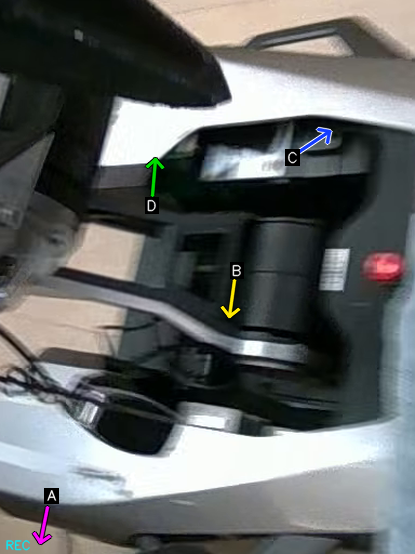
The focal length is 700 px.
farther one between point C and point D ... point D
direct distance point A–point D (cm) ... 61.8
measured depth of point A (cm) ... 106.2
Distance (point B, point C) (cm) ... 22.6
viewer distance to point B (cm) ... 70.6
